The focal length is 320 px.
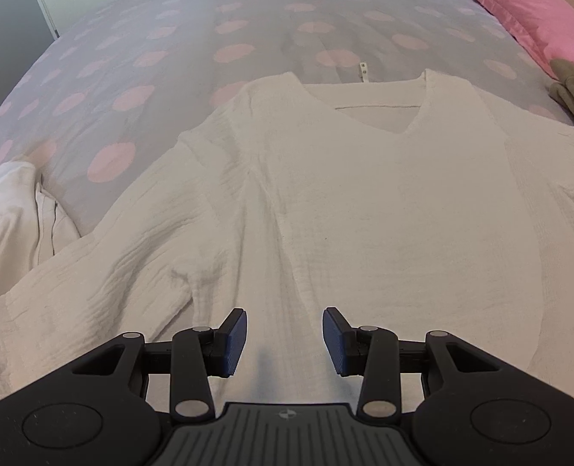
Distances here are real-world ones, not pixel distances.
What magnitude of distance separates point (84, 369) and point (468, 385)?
0.325 ft

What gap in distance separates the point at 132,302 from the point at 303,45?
48.4 centimetres

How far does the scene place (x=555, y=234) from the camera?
0.856ft

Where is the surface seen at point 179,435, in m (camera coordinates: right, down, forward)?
(-0.021, 0.039, 0.051)

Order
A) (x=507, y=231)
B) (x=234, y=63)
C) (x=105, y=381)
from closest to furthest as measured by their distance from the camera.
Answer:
1. (x=105, y=381)
2. (x=507, y=231)
3. (x=234, y=63)

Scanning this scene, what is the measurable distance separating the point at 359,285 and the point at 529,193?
24.2cm

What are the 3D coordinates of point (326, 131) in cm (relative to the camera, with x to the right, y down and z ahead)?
(4.6, -11.6, 35.4)

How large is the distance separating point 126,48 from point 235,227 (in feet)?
2.015

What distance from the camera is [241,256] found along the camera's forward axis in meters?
0.272

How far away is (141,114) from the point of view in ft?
1.349

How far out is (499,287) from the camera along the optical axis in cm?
23.8

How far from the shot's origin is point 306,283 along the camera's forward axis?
0.826 ft

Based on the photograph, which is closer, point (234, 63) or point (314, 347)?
point (314, 347)

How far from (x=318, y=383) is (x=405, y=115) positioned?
330 millimetres

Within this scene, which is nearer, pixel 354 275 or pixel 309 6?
pixel 354 275

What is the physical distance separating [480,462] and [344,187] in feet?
0.920

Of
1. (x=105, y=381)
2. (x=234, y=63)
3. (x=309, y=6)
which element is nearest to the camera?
(x=105, y=381)

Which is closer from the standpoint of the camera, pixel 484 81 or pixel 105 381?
pixel 105 381

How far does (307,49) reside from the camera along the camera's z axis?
48.5 cm

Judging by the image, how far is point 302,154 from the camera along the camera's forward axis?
0.334 meters

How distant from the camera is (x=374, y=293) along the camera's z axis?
243mm

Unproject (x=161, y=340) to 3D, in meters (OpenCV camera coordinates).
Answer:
(-0.101, 0.086, 0.236)

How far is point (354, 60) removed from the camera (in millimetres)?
460
